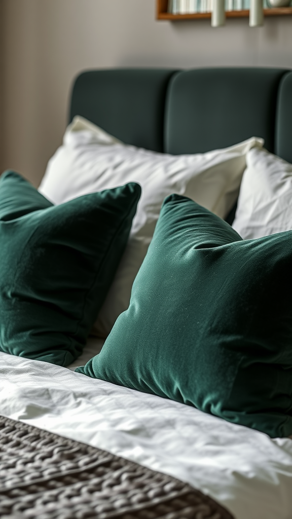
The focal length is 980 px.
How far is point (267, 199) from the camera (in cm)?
282.4
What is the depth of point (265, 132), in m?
3.105
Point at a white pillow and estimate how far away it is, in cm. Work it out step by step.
Location: (155, 181)
Endpoints: (55, 202), (242, 173)
Size in pixels = √((242 - 55)² + (202 - 173)²) = 189 px
Physical size ≈ 59.0 cm
Depth = focal length × physical size / size in pixels = 980 × 59.0 / 189 = 305.9 cm
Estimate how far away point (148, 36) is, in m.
3.622
